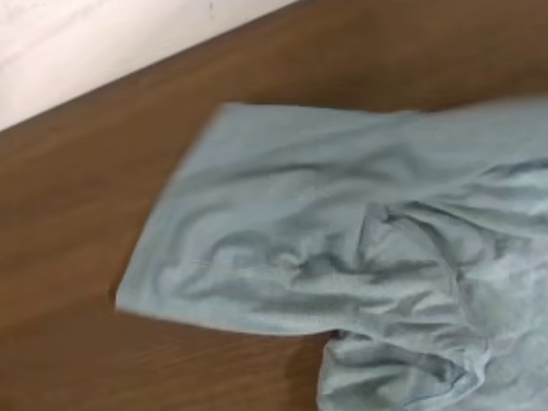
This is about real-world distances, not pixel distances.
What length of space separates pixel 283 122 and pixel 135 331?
170 millimetres

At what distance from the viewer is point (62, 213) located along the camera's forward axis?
0.420m

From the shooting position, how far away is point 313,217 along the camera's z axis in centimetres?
39.8

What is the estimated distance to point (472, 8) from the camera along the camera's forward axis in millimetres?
421

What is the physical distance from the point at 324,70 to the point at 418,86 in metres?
0.059

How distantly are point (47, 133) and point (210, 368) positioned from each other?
0.213 metres

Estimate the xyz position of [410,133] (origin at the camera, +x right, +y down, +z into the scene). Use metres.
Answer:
(0.082, -0.044, 0.404)

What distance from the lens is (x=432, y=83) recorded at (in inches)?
16.18

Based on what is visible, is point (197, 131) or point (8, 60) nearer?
point (8, 60)

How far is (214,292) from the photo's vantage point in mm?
393

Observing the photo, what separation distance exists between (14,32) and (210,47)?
0.462 feet

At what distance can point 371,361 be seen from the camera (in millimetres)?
372

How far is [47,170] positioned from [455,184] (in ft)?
0.904

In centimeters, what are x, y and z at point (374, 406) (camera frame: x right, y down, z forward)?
(5.7, 11.7, 36.4)

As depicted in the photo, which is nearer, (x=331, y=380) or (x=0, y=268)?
(x=331, y=380)

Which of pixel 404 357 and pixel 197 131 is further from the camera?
pixel 197 131

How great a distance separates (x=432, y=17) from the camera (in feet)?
1.385

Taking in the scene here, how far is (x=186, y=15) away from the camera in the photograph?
15.95 inches

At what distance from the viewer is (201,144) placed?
0.420m

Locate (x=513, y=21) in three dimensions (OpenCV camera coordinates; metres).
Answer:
(0.143, -0.113, 0.415)

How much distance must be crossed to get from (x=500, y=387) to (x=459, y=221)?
0.096 m
